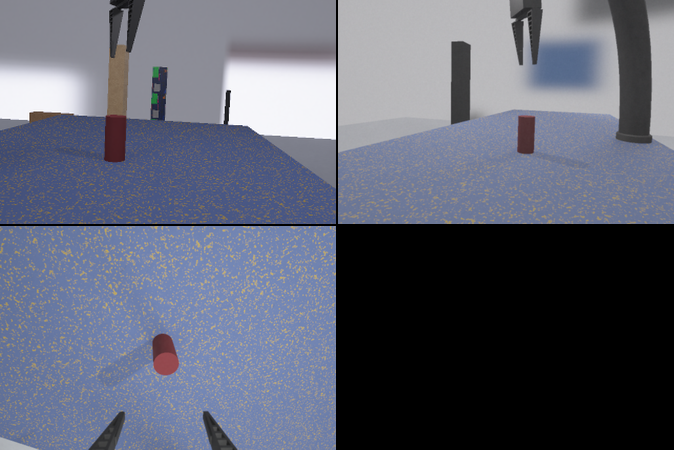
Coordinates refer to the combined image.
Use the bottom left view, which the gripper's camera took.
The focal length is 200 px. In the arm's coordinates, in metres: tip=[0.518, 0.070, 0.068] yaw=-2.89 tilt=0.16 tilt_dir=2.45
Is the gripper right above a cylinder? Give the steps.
Cylinder: at (164, 355)
Where the gripper would land: (158, 360)
Gap right in the image ≈ 0.009 m
Gap up in the image ≈ 0.007 m
Image right, in the arm's axes = (cos(yaw), sin(yaw)) = (cos(-2.89), sin(-2.89)) = (-0.969, -0.249)
Image up, in the arm's axes = (-sin(yaw), cos(yaw)) = (0.249, -0.969)
Move = gap right × image right + gap up × image up = 0.009 × (-0.969, -0.249) + 0.007 × (0.249, -0.969) = (-0.007, -0.009) m
New position = tip + move = (0.518, 0.070) + (-0.007, -0.009) = (0.511, 0.061) m
Distance to move = √((-0.007)² + (-0.009)²) = 0.011 m
Lined up (within 0.02 m)? 0.011 < 0.02, so yes
